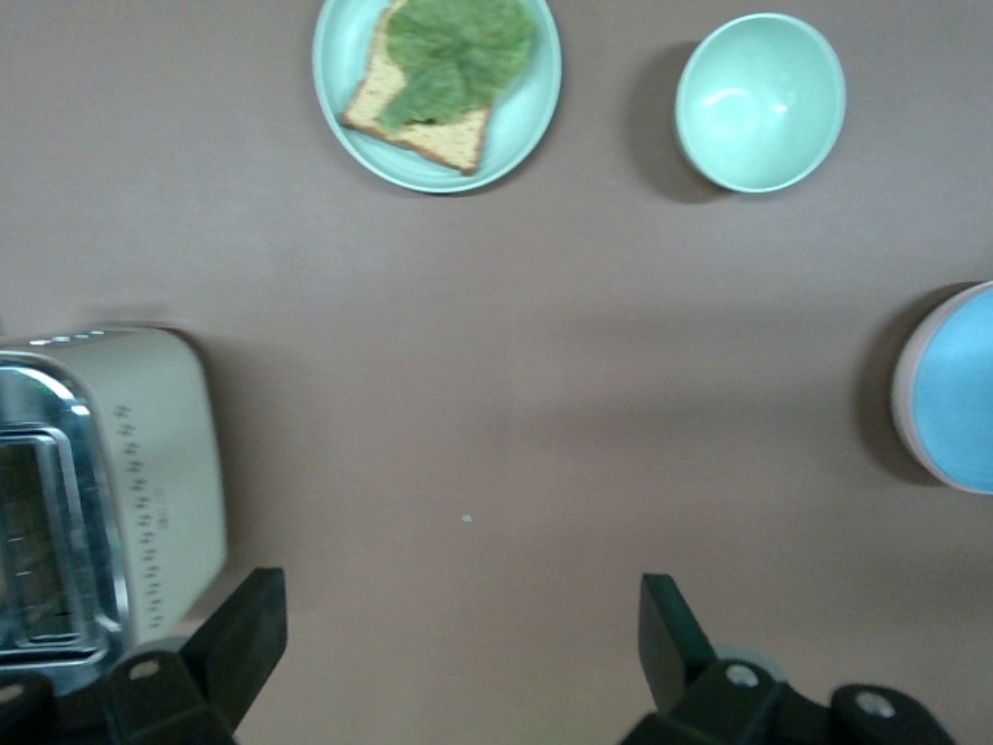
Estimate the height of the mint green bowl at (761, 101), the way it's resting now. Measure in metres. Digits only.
0.051

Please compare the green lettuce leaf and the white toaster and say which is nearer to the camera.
white toaster

